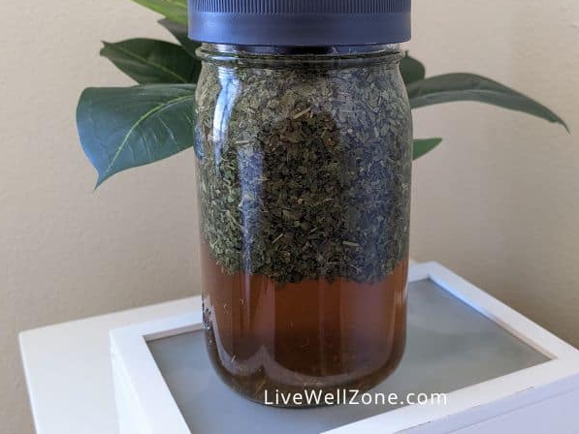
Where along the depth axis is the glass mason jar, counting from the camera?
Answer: ~38.0 centimeters
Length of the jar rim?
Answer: ~8.6 centimeters
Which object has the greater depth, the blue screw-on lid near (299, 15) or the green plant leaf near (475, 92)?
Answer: The green plant leaf
